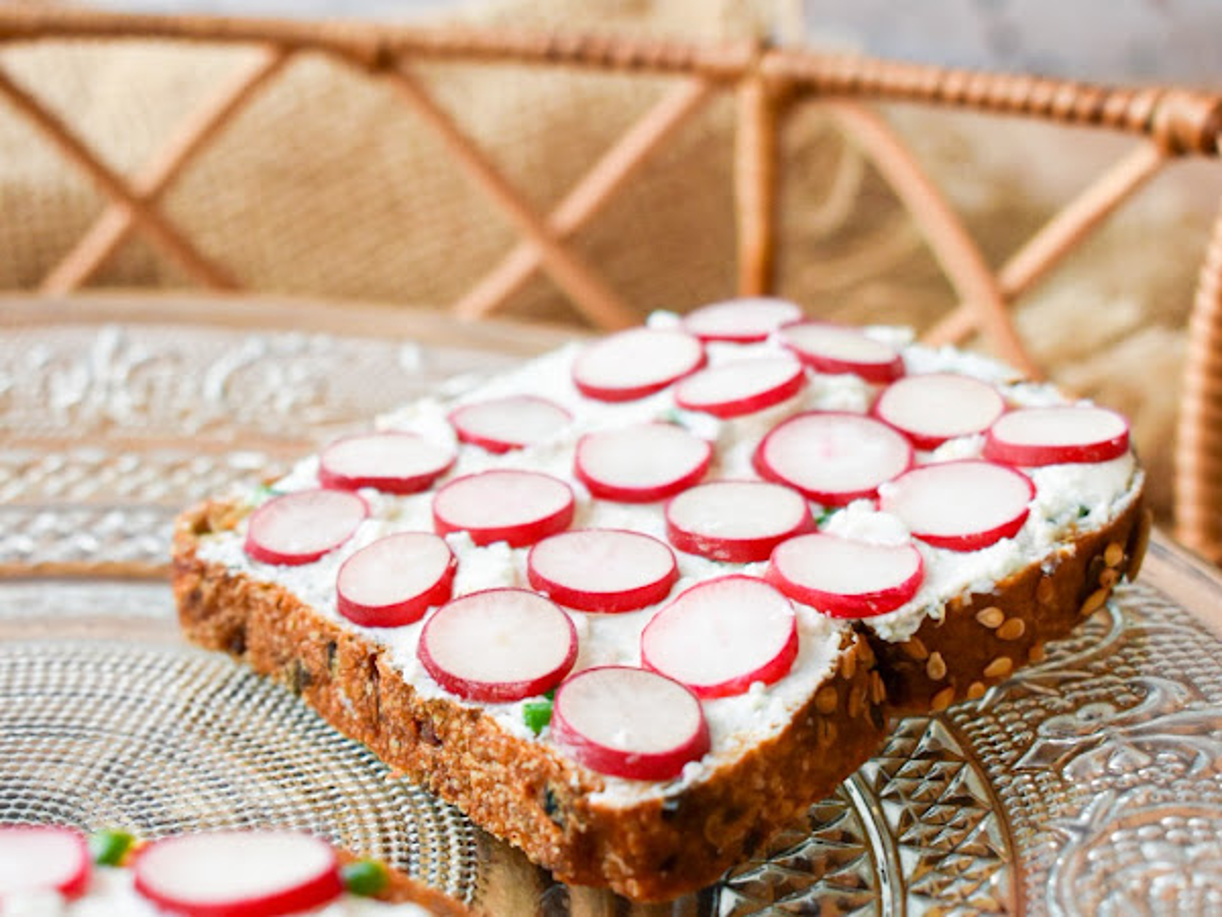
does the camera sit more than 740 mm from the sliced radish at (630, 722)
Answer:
No
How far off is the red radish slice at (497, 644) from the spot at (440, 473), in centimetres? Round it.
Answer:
Around 6 cm.
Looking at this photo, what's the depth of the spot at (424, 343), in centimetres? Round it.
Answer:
Roughly 49 cm from the viewpoint.
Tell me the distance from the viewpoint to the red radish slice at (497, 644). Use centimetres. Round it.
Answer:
The red radish slice at (497, 644) sits about 34 cm away.
